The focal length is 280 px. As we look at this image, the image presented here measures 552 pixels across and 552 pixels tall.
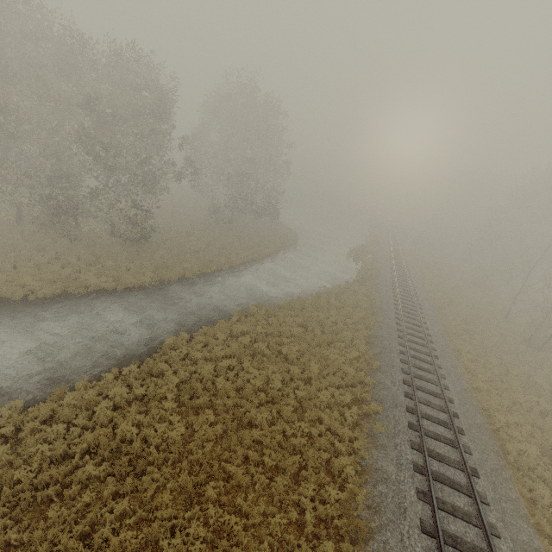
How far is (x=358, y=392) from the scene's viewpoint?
1346 cm

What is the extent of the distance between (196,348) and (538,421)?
60.2 ft

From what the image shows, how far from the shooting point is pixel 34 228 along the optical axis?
22.9 m

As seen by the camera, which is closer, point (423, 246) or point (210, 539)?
point (210, 539)

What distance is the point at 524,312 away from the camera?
31.7 meters

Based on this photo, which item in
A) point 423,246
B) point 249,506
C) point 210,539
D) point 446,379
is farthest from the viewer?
point 423,246

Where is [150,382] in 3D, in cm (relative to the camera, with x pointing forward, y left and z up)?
(1169, 531, -451)

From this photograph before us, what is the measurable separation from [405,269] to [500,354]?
646 inches

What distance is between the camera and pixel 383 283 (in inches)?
1160

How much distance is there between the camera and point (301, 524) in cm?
842

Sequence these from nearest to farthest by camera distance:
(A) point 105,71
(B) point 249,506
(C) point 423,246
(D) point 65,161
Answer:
(B) point 249,506, (A) point 105,71, (D) point 65,161, (C) point 423,246

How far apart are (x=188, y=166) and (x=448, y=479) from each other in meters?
26.7

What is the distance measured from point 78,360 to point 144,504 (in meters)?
7.27

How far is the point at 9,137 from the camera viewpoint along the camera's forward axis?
56.2 ft

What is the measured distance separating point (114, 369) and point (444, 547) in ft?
42.3

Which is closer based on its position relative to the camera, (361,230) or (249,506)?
(249,506)

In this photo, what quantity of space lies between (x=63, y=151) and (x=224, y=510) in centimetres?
2476

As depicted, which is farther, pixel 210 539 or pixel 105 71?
pixel 105 71

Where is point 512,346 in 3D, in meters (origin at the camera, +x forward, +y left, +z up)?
(22.70, -19.48, -5.78)

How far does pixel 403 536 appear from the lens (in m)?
8.22

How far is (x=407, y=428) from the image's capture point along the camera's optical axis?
11.9m

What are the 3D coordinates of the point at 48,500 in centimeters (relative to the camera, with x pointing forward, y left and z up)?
(766, 631, -624)
